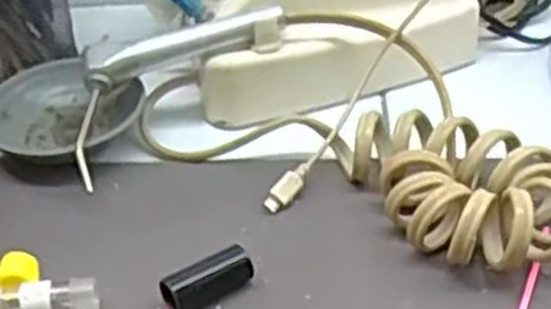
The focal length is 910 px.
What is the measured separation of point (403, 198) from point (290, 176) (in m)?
0.063

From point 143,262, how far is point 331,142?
0.115 metres

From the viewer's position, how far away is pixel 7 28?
0.527m

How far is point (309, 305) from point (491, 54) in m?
0.230

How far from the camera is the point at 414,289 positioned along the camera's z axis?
1.304 feet

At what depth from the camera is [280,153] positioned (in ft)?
1.533

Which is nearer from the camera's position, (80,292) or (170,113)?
(80,292)

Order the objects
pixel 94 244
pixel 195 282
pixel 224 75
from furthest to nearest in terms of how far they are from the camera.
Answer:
pixel 224 75 > pixel 94 244 > pixel 195 282

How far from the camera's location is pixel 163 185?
0.465 meters

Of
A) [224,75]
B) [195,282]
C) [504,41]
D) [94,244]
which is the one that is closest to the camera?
[195,282]

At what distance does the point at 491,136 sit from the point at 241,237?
12.6cm

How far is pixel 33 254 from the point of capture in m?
0.413

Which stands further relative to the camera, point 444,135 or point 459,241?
point 444,135

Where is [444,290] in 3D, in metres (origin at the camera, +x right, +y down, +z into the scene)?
(0.074, 0.059, 0.398)

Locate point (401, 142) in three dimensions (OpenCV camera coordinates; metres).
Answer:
(0.060, -0.006, 0.437)

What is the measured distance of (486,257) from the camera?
1.330 ft

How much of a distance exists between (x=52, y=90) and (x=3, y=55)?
4.5 cm

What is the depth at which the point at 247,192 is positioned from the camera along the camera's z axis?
1.492 ft

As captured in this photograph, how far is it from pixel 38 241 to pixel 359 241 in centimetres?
15.3

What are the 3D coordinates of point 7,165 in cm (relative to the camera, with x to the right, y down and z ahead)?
(-14.7, 0.6, 49.1)

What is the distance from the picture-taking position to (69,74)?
0.520m

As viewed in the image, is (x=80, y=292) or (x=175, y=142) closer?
(x=80, y=292)

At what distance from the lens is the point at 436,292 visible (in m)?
0.397
